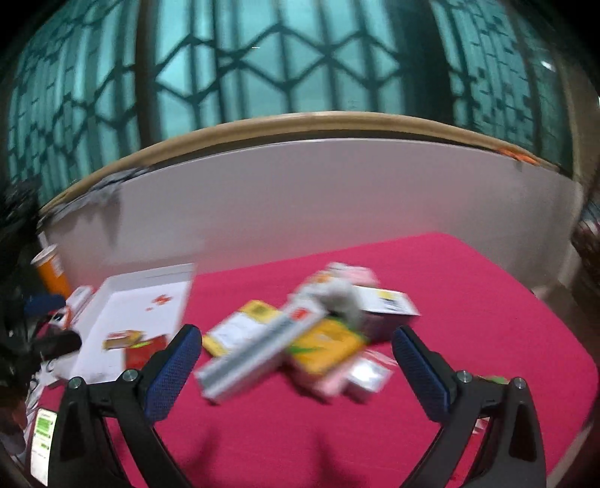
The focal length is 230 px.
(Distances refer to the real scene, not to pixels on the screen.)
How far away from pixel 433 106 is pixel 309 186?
0.556m

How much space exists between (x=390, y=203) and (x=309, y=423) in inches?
18.67

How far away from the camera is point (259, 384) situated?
25.1cm

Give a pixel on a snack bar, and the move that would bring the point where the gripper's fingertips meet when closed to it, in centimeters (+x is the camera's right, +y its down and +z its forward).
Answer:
(121, 333), offset (-29.7, 8.9, 16.2)

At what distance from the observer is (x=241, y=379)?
22.6cm

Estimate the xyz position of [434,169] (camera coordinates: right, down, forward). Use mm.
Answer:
(349, -227, 474)

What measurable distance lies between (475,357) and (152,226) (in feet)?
2.074

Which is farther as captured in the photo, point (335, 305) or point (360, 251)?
point (360, 251)

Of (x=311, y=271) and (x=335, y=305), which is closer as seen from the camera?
(x=335, y=305)

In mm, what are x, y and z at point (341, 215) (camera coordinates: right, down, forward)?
(98, -96, 494)

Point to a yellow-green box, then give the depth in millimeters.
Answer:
[326,345], 228 millimeters

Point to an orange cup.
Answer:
(51, 271)

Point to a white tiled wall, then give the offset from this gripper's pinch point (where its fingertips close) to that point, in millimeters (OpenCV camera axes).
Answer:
[300,202], offset (6, -153, 338)

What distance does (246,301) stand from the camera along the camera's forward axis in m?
0.403

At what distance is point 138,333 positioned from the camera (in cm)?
30.6

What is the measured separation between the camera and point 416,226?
1.765 feet

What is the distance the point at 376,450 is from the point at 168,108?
2.866 feet

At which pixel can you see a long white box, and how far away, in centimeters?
(259, 354), 24.1 centimeters

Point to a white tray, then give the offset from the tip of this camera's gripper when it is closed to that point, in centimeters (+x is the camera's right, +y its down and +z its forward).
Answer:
(175,288), offset (-26.4, 2.7, 32.1)

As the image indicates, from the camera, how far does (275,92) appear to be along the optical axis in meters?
0.544

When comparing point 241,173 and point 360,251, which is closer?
point 241,173

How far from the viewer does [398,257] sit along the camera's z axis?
46.9cm

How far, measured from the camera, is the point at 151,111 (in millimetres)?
400
